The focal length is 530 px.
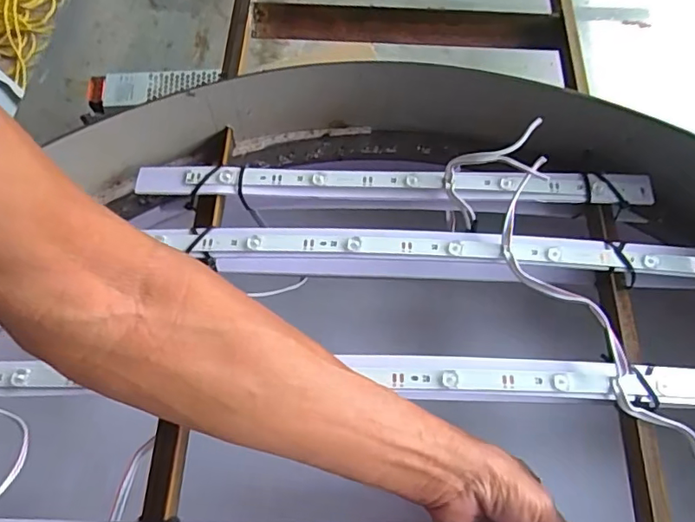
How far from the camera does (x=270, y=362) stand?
29.0 centimetres

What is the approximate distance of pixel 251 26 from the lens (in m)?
0.535

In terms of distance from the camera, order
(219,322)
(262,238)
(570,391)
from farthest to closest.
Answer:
(262,238) > (570,391) > (219,322)

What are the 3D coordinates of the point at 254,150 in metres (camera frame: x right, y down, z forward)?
(-0.086, -0.102, 0.491)

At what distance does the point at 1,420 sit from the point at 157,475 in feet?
0.711

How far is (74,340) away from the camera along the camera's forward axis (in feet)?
0.797

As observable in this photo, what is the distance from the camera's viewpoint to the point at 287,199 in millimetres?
445

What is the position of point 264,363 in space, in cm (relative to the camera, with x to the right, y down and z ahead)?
(-4.5, 5.6, 28.8)

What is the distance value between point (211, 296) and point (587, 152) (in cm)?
34.6

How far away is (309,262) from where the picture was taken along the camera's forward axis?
414mm

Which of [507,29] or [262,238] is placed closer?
[262,238]

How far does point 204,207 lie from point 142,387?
0.688ft

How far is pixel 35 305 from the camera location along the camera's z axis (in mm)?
223

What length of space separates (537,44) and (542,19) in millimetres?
25

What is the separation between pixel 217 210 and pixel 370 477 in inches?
9.71

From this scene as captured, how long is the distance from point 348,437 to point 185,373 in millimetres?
107

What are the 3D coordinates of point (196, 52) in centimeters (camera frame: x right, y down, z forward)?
(-18.6, -25.7, 65.5)

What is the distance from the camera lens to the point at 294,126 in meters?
0.486

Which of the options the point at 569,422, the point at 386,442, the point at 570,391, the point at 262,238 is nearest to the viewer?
the point at 386,442

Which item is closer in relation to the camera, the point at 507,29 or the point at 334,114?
the point at 334,114

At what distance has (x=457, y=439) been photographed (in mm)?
359

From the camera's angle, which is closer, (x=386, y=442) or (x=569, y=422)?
(x=386, y=442)

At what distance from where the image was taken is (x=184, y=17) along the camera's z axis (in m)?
0.669
